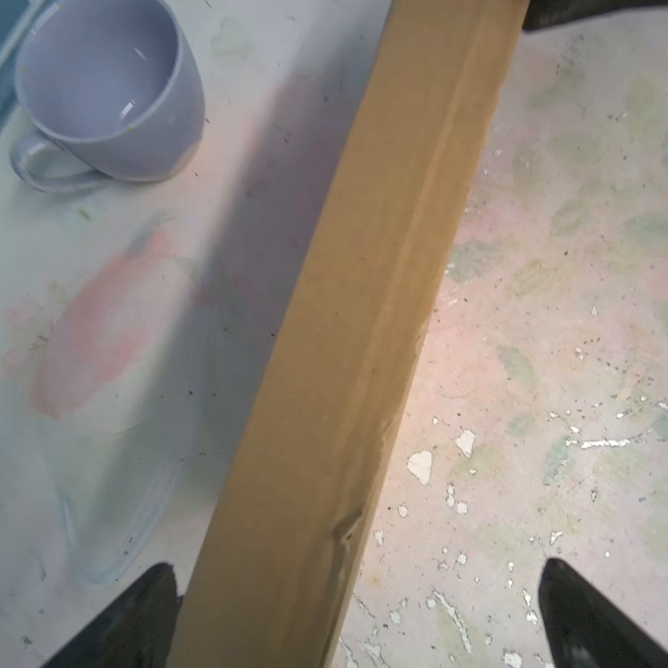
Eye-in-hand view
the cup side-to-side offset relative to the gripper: 19.1 cm left
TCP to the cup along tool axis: 29.0 cm
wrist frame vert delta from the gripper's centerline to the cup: 11.9 cm up
